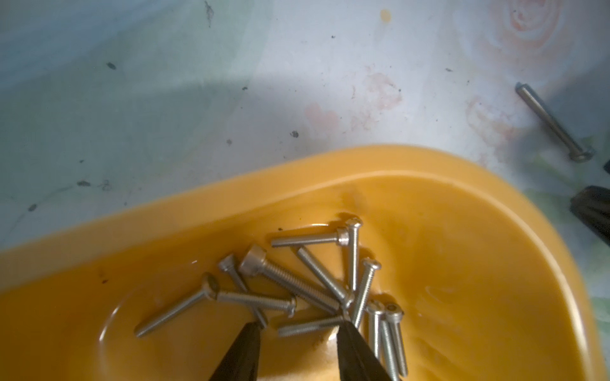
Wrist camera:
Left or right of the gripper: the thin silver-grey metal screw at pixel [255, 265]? left
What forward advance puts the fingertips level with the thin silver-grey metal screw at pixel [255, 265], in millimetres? about 8 mm
